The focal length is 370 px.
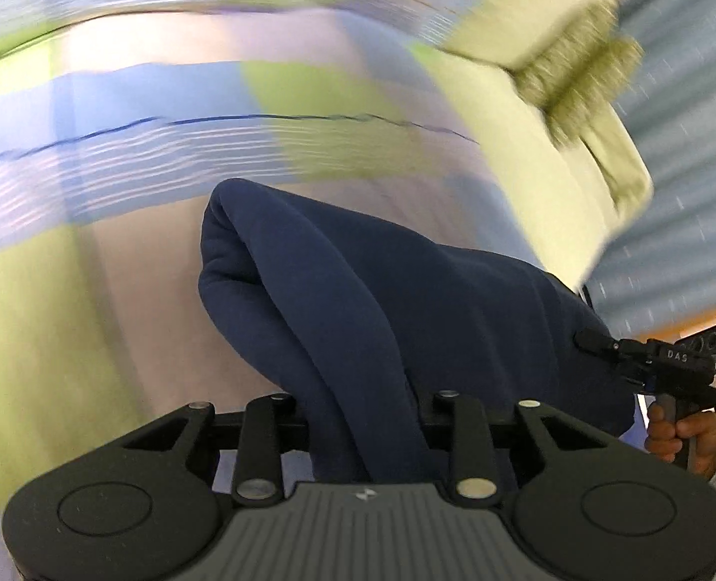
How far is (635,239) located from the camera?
1.193m

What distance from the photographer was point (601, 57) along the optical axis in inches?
23.48

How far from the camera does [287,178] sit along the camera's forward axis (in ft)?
0.931

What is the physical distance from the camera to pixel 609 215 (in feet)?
3.081

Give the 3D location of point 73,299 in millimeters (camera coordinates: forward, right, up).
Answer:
(174, -170, -5)

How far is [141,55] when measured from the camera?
9.43 inches

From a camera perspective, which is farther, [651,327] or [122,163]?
[651,327]

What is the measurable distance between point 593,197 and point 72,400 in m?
1.126

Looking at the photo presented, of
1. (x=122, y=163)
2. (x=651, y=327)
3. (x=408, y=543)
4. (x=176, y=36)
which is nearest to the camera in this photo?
(x=408, y=543)

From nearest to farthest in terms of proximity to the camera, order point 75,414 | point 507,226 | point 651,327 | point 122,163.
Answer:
point 75,414
point 122,163
point 507,226
point 651,327

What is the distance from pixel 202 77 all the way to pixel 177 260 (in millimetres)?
178

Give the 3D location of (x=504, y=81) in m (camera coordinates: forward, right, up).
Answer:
(0.730, 0.342, 0.496)

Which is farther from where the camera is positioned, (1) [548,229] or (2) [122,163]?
(1) [548,229]

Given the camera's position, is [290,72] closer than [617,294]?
Yes

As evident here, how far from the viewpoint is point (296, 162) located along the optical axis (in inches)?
11.56

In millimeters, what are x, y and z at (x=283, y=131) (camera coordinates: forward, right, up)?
(297, -65, 138)

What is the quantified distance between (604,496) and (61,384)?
23.7cm

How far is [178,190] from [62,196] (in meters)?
0.086

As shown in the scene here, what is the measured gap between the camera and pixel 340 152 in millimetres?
322

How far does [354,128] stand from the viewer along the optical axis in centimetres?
34.3

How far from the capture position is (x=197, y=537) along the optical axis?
4.6 cm

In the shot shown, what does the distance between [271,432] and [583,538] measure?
6.7 centimetres

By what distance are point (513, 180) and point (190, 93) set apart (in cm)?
50.4
